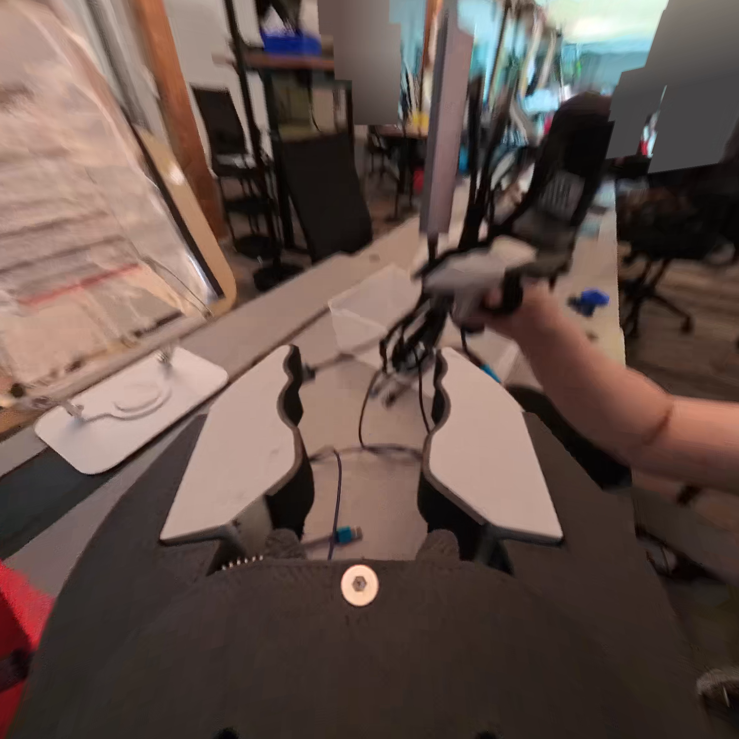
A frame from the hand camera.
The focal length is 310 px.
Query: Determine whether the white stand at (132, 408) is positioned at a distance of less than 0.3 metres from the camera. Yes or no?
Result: no
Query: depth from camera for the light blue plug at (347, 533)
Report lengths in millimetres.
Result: ~338 millimetres
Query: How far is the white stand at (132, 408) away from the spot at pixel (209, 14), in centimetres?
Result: ~585.7 centimetres
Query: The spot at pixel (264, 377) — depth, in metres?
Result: ~0.106 metres
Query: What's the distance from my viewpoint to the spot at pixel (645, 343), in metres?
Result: ~1.829 metres
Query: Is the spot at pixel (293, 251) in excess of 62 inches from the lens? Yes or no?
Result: yes
